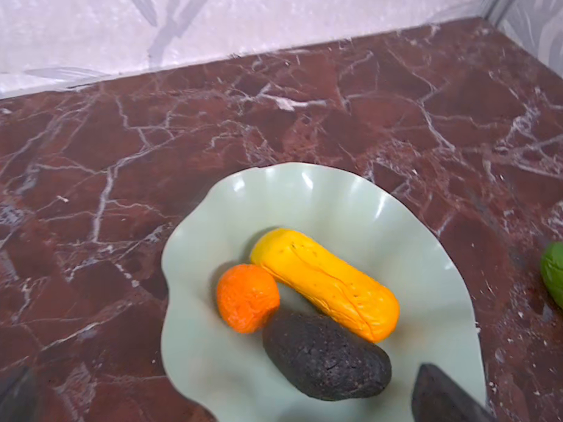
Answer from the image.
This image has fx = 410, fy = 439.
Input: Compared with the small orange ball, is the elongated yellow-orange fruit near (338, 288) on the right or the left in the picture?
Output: Right
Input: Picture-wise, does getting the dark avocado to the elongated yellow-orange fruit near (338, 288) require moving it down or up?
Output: Up
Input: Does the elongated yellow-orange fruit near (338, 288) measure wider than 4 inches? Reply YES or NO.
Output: NO
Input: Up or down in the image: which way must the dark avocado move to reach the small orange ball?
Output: Up
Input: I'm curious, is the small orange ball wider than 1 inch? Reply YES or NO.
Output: YES
